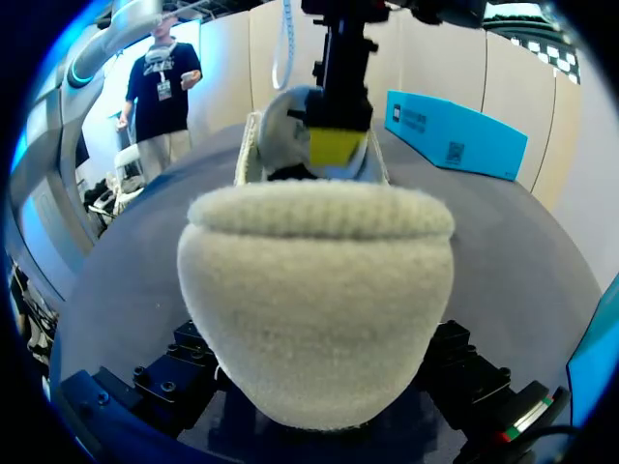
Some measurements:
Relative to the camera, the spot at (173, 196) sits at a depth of 274 mm.
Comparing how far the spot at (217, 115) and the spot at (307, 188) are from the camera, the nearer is the spot at (307, 188).
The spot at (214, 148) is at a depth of 471 mm.
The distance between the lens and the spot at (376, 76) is 1233 mm.
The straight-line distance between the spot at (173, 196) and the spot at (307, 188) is 348 mm.
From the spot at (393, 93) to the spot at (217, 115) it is 1794 mm.
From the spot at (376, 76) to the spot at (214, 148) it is 1501 mm.
